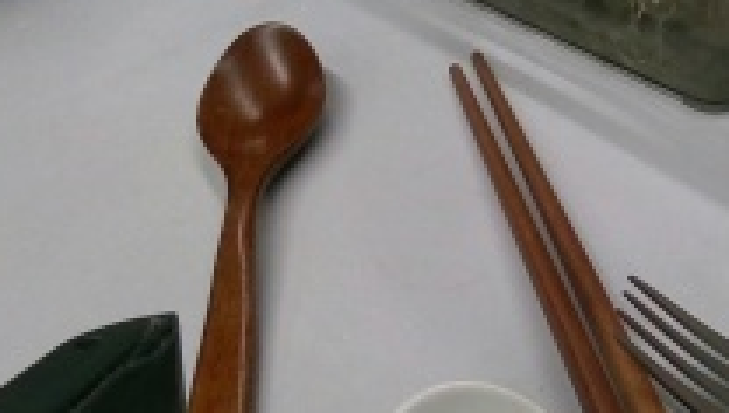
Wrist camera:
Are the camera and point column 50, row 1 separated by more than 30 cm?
Yes

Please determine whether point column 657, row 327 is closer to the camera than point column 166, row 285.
Yes

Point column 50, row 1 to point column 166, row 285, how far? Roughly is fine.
21 cm

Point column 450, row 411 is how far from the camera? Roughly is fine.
14 cm

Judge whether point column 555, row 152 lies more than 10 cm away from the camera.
Yes

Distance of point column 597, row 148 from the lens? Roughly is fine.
23 cm

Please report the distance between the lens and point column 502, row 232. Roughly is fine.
21 cm

